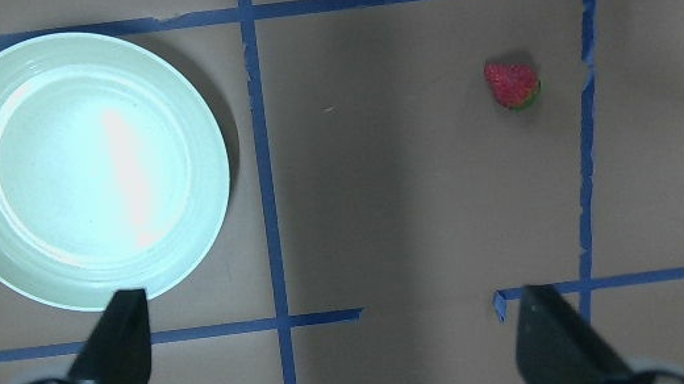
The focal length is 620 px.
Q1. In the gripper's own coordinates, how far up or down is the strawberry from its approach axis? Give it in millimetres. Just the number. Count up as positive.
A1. +31

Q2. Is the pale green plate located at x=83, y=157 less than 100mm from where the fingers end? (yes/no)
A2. no

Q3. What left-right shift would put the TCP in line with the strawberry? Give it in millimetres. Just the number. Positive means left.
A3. -136

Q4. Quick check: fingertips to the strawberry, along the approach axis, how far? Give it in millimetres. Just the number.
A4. 270

